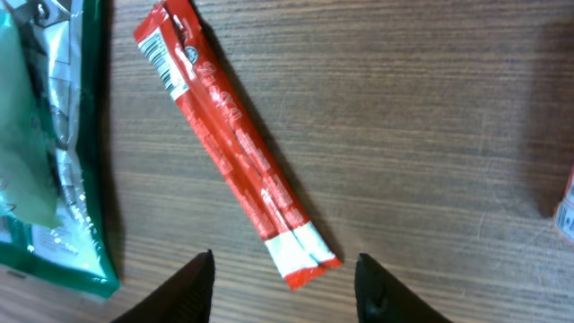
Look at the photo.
The camera defines the axes x right, y down, z forward. What's the position of the barcode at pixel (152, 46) relative to it in cm?
Answer: [-6.2, -5.4, 13.7]
With x right, y down, z forward as the camera axes, give the position of the green pack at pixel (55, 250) relative to the gripper's fingertips in cm.
Answer: [-16.4, 3.0, 11.2]
To reach the packet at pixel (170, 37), what x, y, z offset in cm should be added to the fingertip position? Axes are the camera's: x right, y down, z forward.
Answer: [-5.2, -9.2, 3.8]
